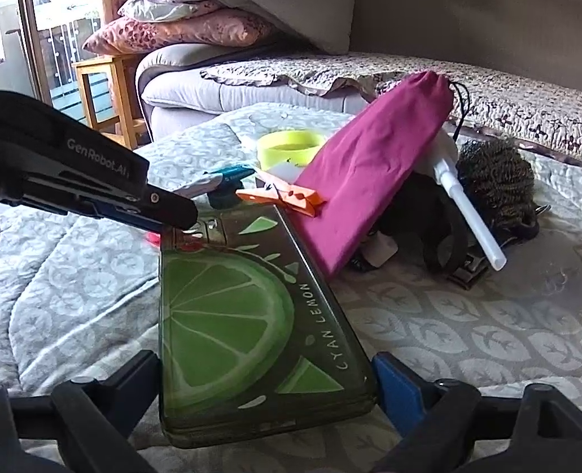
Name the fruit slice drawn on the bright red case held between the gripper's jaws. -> The case is dark green rather than bright red, and it shows a green citrus slice.
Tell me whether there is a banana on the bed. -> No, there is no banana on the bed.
Need depth of the quilt near (513, 329) from the camera. (Unit: cm) Number only. -> 15.9
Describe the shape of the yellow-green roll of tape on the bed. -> It is a round ring with an open center.
